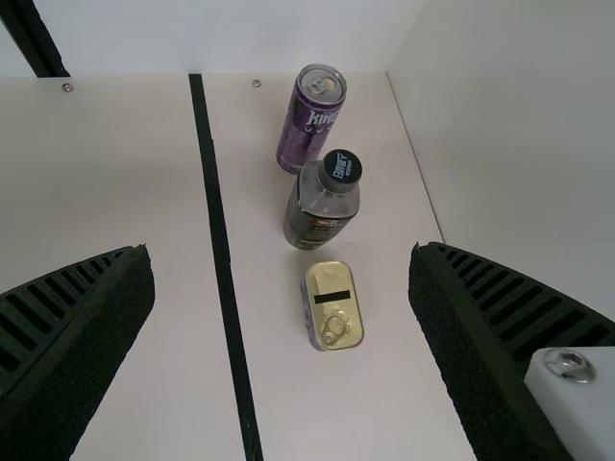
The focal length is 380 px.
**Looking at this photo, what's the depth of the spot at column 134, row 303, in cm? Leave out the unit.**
9.9

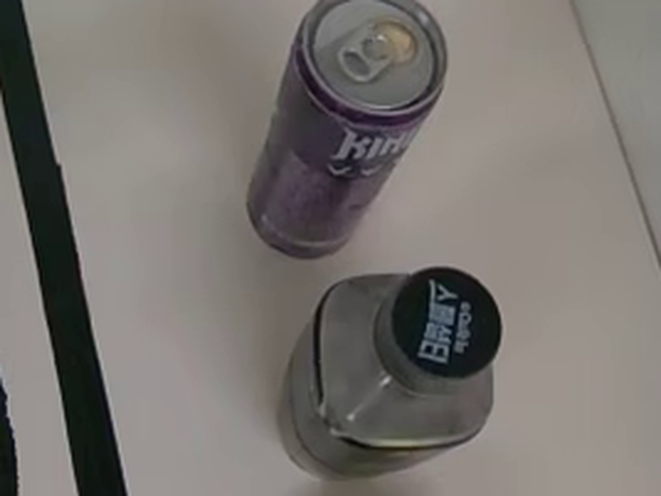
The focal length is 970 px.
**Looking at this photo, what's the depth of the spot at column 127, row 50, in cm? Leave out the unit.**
50.7

